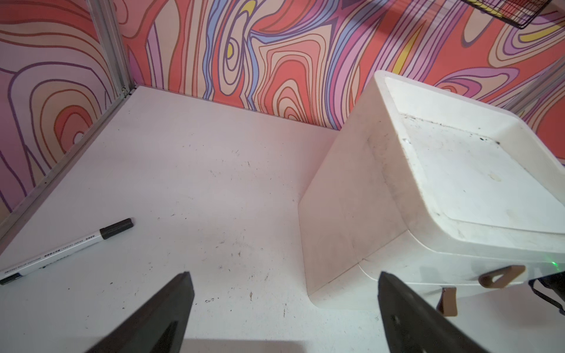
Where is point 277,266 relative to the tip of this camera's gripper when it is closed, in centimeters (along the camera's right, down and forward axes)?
(-1.1, 9.9, 24.5)

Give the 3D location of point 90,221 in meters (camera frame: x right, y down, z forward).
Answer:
(-0.299, 0.069, 0.305)

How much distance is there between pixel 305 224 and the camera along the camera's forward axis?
0.375 m

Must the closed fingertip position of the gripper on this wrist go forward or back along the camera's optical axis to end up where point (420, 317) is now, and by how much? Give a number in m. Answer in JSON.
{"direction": "back", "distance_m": 0.027}

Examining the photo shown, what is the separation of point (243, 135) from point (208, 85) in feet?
0.627

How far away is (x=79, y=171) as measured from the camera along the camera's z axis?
1.138 feet

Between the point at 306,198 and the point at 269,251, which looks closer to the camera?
the point at 269,251

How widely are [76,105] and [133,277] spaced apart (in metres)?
0.383

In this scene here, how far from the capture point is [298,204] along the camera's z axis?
432 mm

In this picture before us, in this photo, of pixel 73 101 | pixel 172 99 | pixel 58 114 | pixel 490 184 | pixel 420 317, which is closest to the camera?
pixel 420 317

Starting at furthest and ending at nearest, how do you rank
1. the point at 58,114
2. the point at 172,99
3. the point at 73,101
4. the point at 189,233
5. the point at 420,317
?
the point at 172,99
the point at 73,101
the point at 58,114
the point at 189,233
the point at 420,317

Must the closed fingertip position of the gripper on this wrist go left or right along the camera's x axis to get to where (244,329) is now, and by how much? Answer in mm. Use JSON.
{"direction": "left", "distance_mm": 56}

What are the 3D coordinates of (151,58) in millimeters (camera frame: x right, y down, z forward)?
(-348, -284, 521)

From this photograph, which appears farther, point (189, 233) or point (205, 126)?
point (205, 126)

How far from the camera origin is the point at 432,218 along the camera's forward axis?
0.145m

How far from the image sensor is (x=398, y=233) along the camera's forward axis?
0.555 feet

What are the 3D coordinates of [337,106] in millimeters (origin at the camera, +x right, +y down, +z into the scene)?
(177, -207, 652)

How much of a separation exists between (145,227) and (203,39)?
43.9 centimetres

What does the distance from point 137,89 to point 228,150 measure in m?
0.298

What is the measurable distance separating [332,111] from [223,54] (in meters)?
0.367

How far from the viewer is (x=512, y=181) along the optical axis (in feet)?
0.796

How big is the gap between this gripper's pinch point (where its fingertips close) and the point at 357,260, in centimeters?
15.0

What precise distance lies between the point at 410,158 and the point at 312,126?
1.612ft

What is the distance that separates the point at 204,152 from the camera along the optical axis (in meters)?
0.452

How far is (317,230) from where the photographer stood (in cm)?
32.1

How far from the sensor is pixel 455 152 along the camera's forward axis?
9.76 inches

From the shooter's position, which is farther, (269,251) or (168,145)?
(168,145)
